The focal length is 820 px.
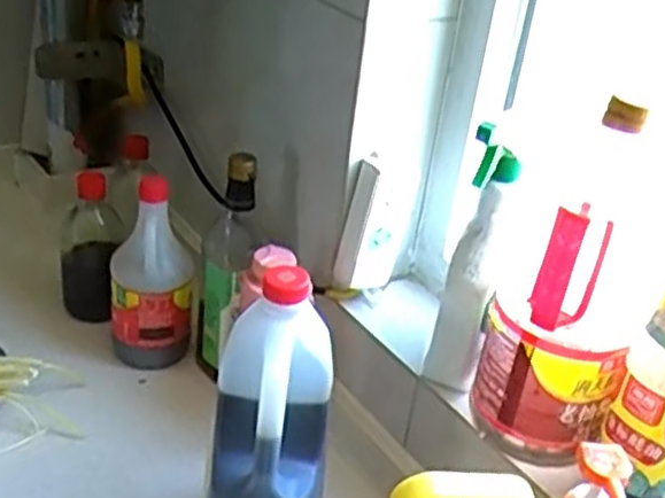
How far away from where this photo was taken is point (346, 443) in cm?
86.9

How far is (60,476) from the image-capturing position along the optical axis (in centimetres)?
78.1

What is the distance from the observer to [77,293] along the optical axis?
1.031 metres

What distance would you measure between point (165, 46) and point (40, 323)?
1.397ft

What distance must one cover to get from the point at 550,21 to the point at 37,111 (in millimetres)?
921

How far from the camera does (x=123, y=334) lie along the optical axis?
0.922 metres

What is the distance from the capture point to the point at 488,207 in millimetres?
685

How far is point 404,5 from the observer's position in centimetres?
73.8

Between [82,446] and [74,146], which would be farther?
[74,146]

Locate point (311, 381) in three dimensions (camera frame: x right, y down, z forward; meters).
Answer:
(-0.016, 0.101, 0.627)

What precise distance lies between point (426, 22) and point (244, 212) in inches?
10.60

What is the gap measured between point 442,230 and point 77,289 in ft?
1.529

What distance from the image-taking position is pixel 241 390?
2.031 ft

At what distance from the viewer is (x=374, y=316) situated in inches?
33.37

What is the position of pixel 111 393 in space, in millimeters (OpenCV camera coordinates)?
(-242, 158, 911)

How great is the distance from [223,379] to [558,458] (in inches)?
11.01

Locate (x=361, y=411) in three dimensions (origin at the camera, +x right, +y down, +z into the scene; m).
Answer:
(0.031, 0.173, 0.873)

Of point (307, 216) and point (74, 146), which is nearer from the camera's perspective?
point (307, 216)

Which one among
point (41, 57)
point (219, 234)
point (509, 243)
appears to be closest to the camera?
point (509, 243)

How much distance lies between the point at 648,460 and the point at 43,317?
747 mm

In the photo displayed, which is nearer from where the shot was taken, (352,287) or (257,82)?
(352,287)

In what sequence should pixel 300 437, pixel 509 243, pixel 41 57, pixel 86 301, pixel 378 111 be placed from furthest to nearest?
pixel 41 57, pixel 86 301, pixel 378 111, pixel 509 243, pixel 300 437

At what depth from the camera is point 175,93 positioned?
1183mm
